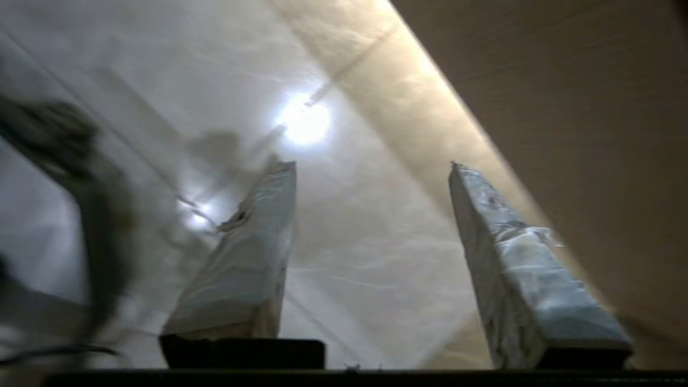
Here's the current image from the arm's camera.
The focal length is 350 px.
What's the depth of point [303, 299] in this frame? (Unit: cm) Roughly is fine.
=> 55 cm
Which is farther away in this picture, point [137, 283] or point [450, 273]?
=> point [450, 273]
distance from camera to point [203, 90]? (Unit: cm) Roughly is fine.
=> 48 cm
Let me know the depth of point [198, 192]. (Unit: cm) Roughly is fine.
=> 49 cm
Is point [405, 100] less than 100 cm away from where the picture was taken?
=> yes
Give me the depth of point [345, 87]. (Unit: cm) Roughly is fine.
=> 50 cm
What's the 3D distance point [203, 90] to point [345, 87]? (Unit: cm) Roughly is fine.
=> 20 cm
